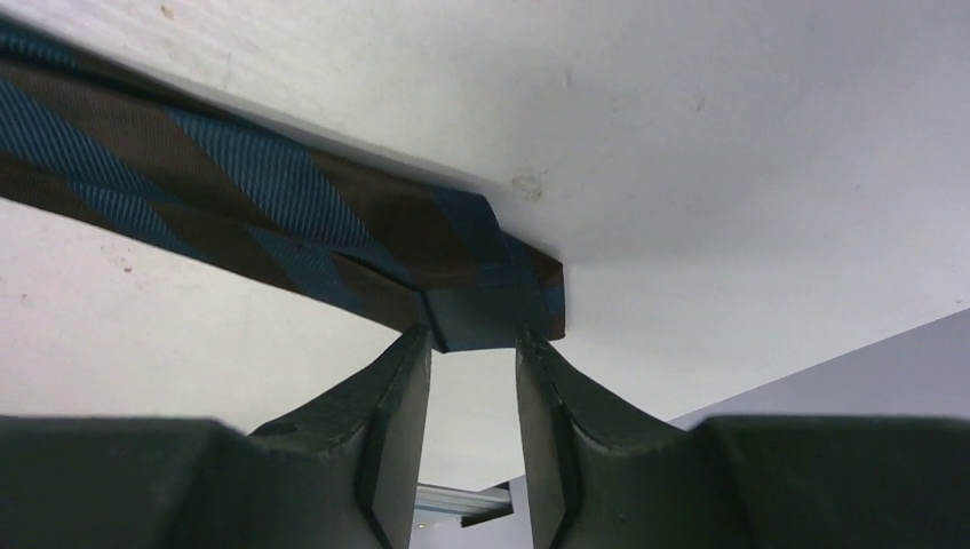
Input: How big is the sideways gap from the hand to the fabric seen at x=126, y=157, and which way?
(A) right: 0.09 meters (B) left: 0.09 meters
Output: B
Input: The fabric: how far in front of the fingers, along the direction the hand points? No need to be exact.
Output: 0.02 meters
